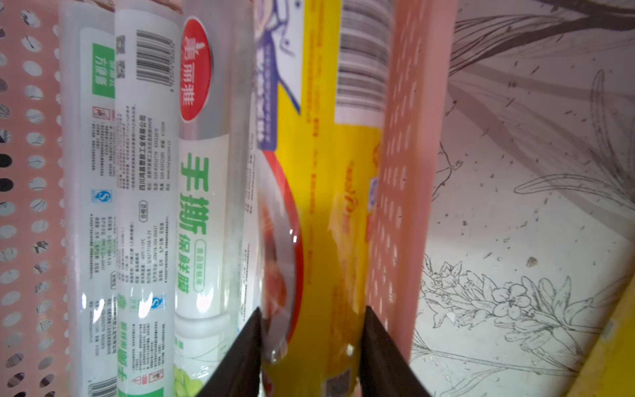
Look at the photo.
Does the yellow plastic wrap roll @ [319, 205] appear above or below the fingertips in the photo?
above

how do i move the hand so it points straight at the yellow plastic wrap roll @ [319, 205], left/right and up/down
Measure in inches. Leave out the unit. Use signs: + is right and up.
0.1, 2.3

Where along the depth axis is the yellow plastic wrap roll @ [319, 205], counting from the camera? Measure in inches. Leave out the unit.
2.3

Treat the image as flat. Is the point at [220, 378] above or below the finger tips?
below

